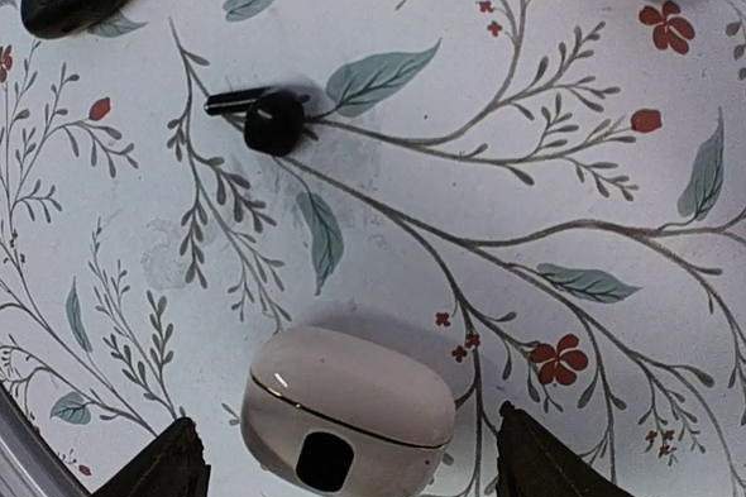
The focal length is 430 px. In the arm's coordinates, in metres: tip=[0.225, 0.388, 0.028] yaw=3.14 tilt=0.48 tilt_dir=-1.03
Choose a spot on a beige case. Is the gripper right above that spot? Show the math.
Beige case: at (347, 416)
Where the gripper would land: (350, 439)
Offset right in the image ≈ 0.001 m
Offset up in the image ≈ 0.009 m
Image right, in the arm's axes = (cos(yaw), sin(yaw)) = (cos(3.14), sin(3.14)) = (-1.000, 0.002)
Image up, in the arm's axes = (-sin(yaw), cos(yaw)) = (-0.002, -1.000)
Move = offset right × image right + offset up × image up = 0.001 × (-1.000, 0.002) + 0.009 × (-0.002, -1.000) = (-0.001, -0.009) m
Goal = tip + move = (0.225, 0.388) + (-0.001, -0.009) = (0.224, 0.379) m
Distance to move = √((-0.001)² + (-0.009)²) = 0.009 m
Lined up (within 0.02 m)? 0.009 < 0.02, so yes
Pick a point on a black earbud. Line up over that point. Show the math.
Black earbud: at (273, 110)
Where the gripper would land: (350, 439)
Offset right in the image ≈ -0.019 m
Offset up in the image ≈ 0.079 m
Image right, in the arm's axes = (cos(yaw), sin(yaw)) = (cos(3.14), sin(3.14)) = (-1.000, 0.002)
Image up, in the arm's axes = (-sin(yaw), cos(yaw)) = (-0.002, -1.000)
Move = offset right × image right + offset up × image up = -0.019 × (-1.000, 0.002) + 0.079 × (-0.002, -1.000) = (0.019, -0.079) m
Goal = tip + move = (0.225, 0.388) + (0.019, -0.079) = (0.244, 0.309) m
Distance to move = √(0.019² + (-0.079)²) = 0.081 m
Lined up before the move (within 0.02 m)? 0.081 ≥ 0.02, so no
